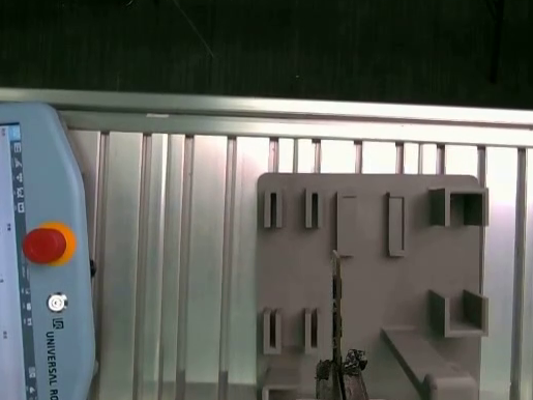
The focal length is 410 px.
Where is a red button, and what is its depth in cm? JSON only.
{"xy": [45, 244], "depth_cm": 32.2}
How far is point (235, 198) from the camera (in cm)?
37.8
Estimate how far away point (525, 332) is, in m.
0.385
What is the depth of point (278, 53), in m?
1.150
